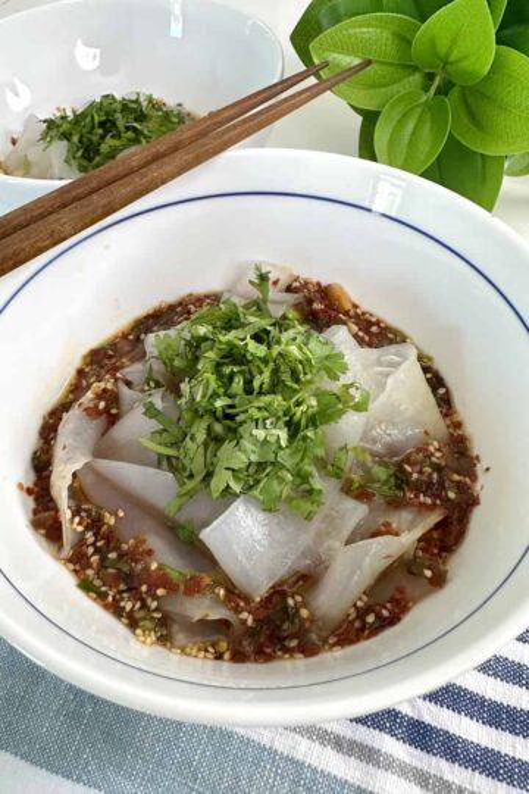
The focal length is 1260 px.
the cilantro garnish seen at 252,406, width
Measure in cm.
Answer: 7.3 cm
Check which of the chopped herb in small bowl and the cilantro garnish seen at 252,406 is farther from the camera.
Answer: The chopped herb in small bowl
Depth of the rice paper noodle seen at 74,455 from the viewer in cm?
Answer: 40.1 cm
how far apart the cilantro garnish seen at 252,406 and the chopped herb in small bowl seen at 110,127
Measure in cm.
Answer: 22.6 cm
